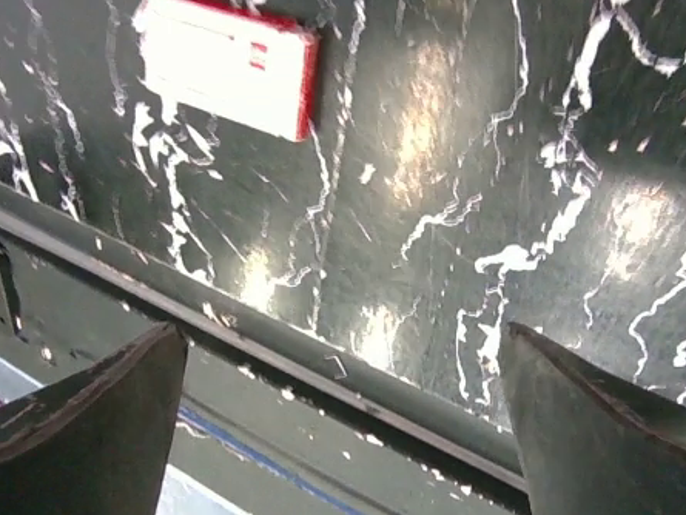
The distance between the camera and point x=228, y=509 comes out to 39.6cm.
Along the camera's viewing axis, point x=213, y=270 is 30.2cm out.
The distance between the camera and point x=457, y=202 comes out to 21.8cm.
Ranking point x=273, y=136 and point x=185, y=414 by depth, the farther comes out as point x=185, y=414.
Relative to the camera, point x=532, y=302 sits at a depth of 22.0cm.
